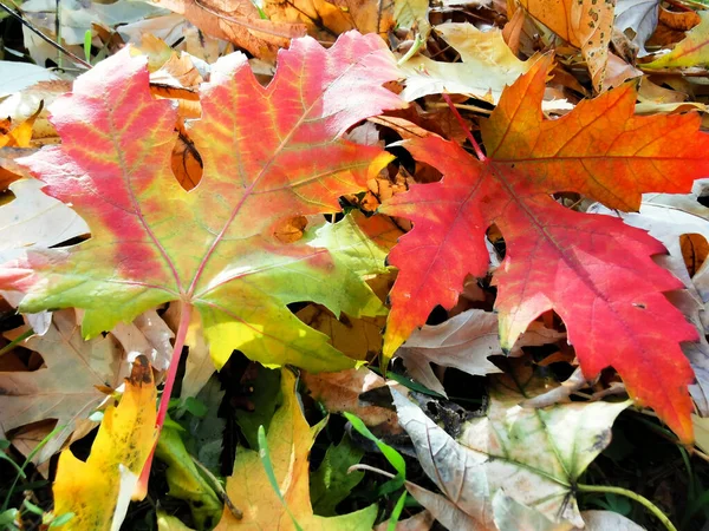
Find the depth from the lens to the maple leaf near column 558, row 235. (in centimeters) 24.4 centimeters.
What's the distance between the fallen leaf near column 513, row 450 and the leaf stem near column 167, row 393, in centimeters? It's about 9.9 centimeters.
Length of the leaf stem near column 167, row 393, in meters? Around 0.056 meters long.
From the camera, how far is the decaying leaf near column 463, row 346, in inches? Somewhere near 10.4 inches.
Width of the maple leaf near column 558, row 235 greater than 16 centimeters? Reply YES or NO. NO
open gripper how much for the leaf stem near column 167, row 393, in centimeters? roughly 0.2 centimeters
